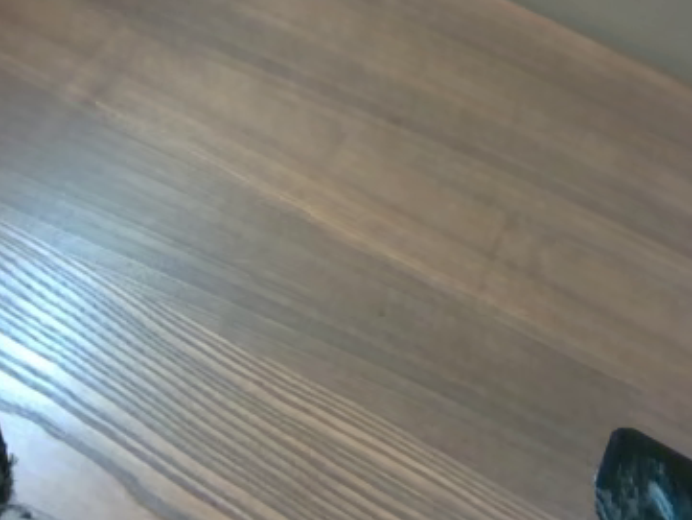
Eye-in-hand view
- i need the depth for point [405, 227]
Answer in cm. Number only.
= 53.3
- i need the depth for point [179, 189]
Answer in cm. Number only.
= 49.6
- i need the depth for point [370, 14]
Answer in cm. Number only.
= 63.7
